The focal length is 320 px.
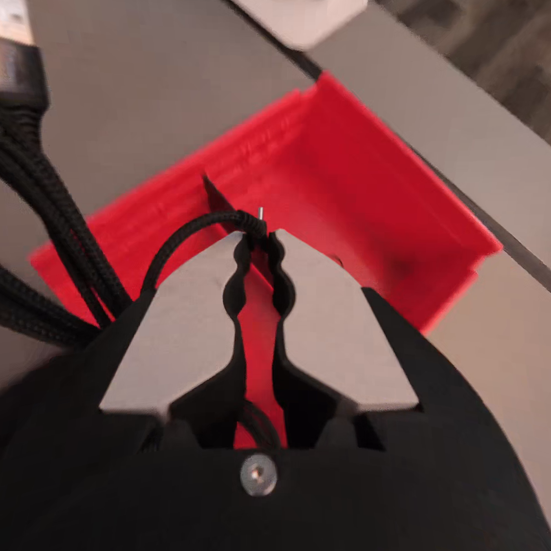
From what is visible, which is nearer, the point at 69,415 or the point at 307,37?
the point at 69,415

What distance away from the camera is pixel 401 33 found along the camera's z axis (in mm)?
436

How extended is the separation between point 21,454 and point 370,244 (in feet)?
1.112

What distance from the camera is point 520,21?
1549 mm

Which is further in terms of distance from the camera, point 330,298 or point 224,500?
point 330,298

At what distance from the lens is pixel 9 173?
0.082m

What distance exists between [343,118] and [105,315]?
26.9cm

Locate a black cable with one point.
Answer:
(183, 232)

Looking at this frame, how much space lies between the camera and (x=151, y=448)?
62 millimetres

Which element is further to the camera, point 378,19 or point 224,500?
point 378,19

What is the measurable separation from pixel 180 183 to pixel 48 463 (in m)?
0.222

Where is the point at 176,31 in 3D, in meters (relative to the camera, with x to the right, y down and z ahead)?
(-0.128, -0.316, 0.379)

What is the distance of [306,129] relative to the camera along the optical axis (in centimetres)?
31.5

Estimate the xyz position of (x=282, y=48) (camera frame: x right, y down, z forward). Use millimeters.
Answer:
(9, -304, 399)

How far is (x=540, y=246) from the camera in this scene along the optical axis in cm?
39.3

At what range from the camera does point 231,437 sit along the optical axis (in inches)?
10.71

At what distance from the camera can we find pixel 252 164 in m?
0.304

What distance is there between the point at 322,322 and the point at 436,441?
0.035m

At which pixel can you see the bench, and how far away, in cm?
(131, 105), 34.7 cm
